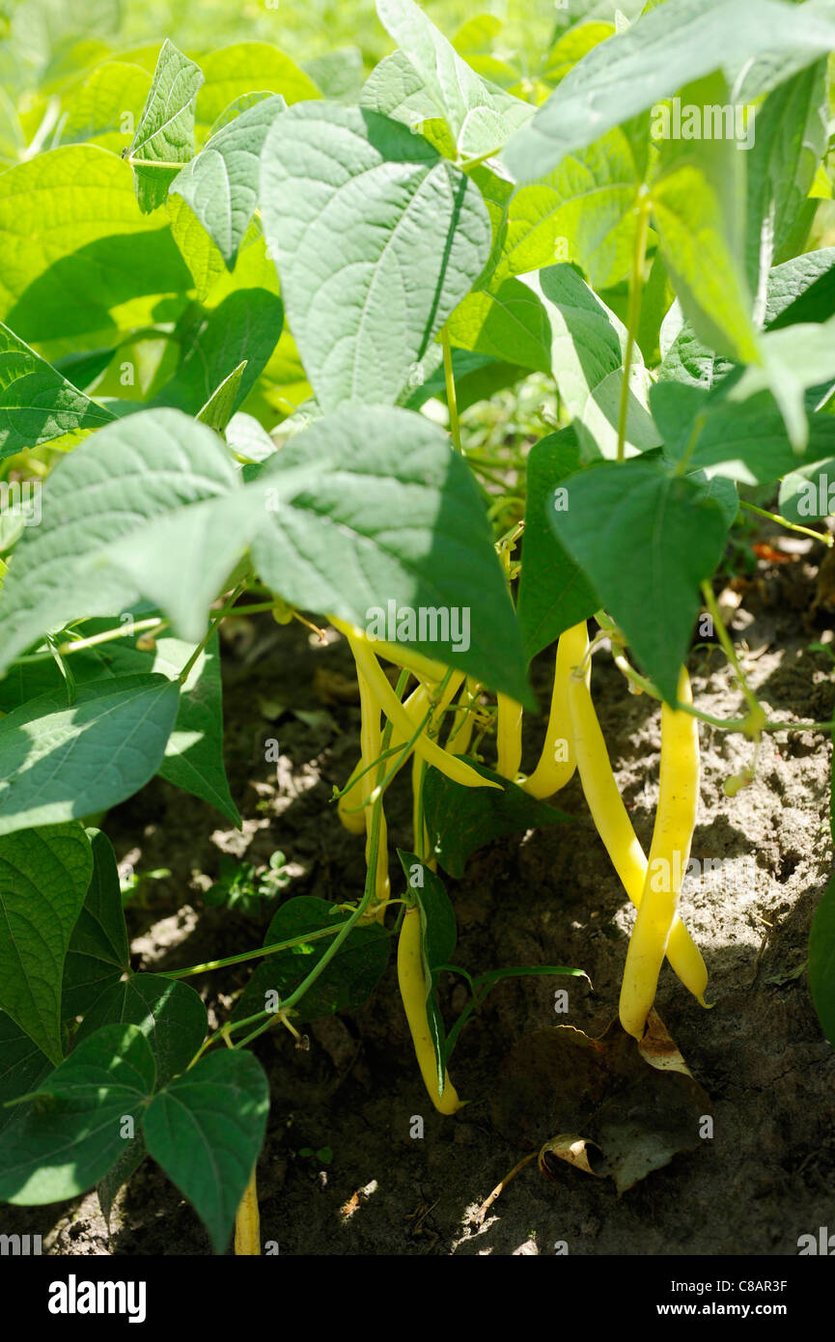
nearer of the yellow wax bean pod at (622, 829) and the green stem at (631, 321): green stem
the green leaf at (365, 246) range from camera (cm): 39.2
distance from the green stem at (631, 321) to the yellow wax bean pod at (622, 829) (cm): 17.9
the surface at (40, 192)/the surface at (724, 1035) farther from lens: surface at (40, 192)
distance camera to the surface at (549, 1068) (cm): 48.7
